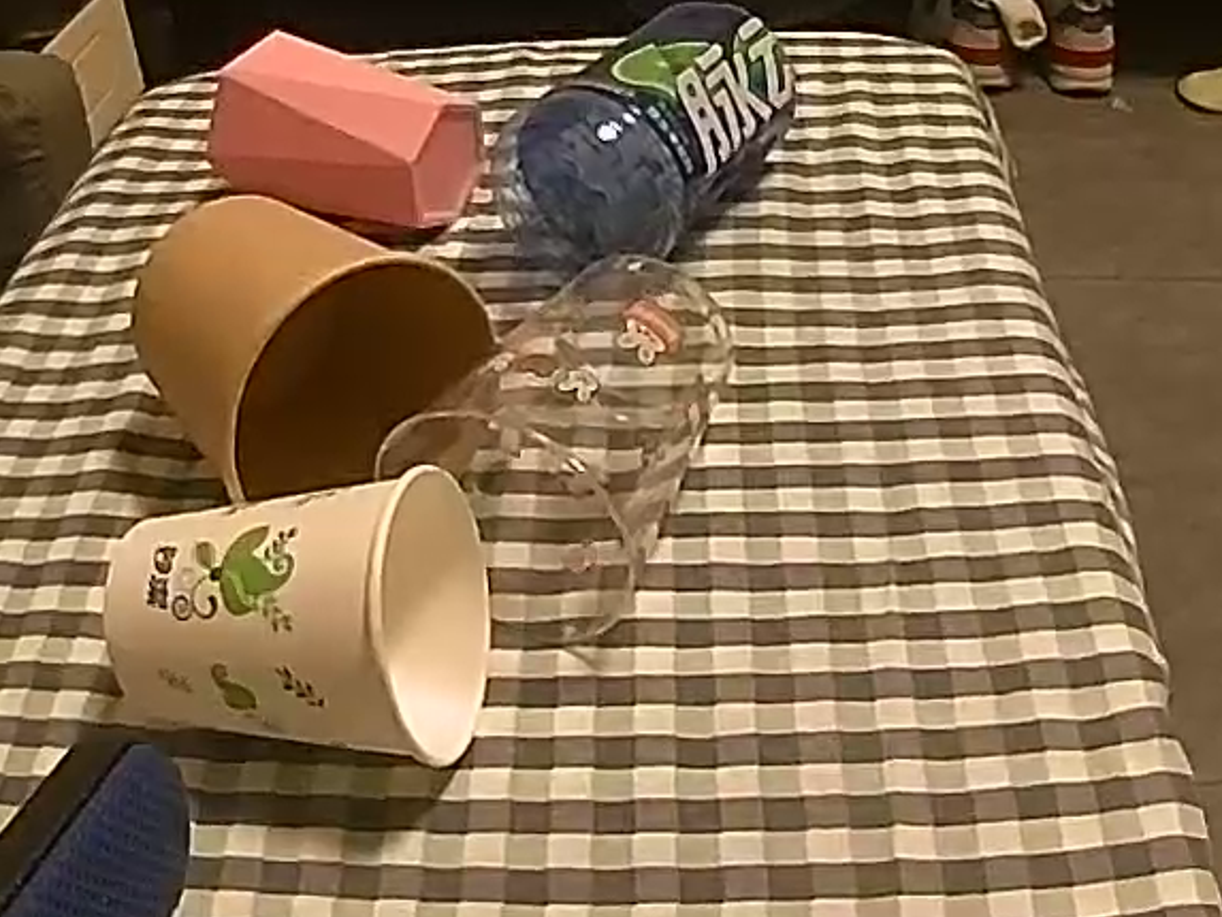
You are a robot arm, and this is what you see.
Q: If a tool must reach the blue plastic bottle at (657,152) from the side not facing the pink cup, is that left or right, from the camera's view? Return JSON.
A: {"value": "right"}
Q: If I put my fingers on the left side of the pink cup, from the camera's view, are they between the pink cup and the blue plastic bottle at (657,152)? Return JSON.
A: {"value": "no"}
